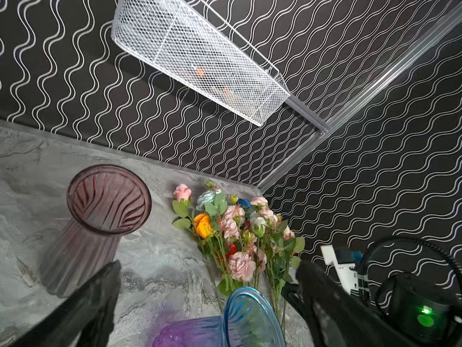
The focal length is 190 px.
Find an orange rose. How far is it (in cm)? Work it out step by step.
Location: (202, 221)
Edge pixels: (200, 214), (206, 237)
Size in the image = sqrt((206 - 200)**2 + (237 - 214)**2) = 24 px
Real size ~ 6.3 cm
Distance from the camera = focal length * real size / size in the image = 190 * 6.3 / 24 = 49.9 cm
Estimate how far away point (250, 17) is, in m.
0.451
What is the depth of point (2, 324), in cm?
26.2
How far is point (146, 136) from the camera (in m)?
0.607
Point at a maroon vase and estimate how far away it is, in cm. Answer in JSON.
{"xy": [108, 194], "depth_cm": 27.0}
